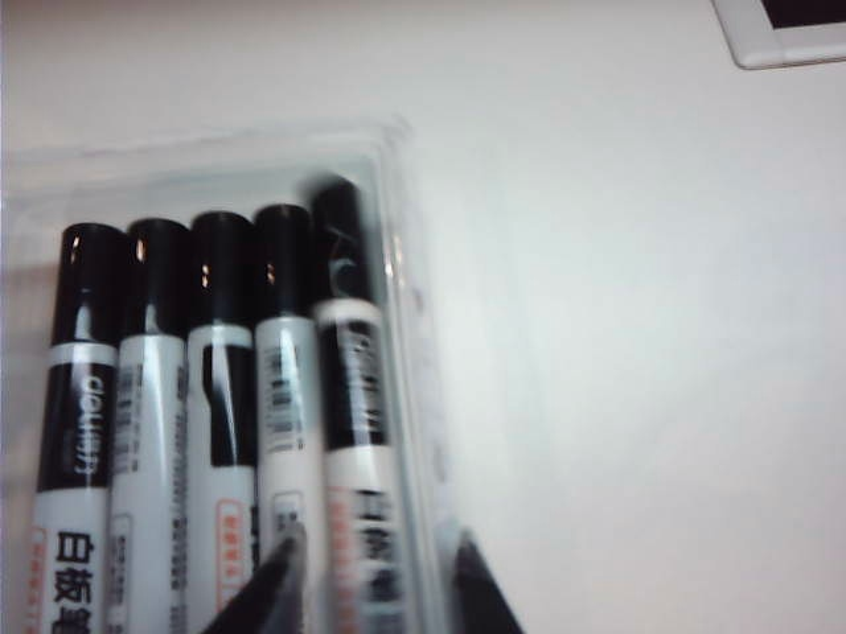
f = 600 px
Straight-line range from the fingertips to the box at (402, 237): 9.3 centimetres.
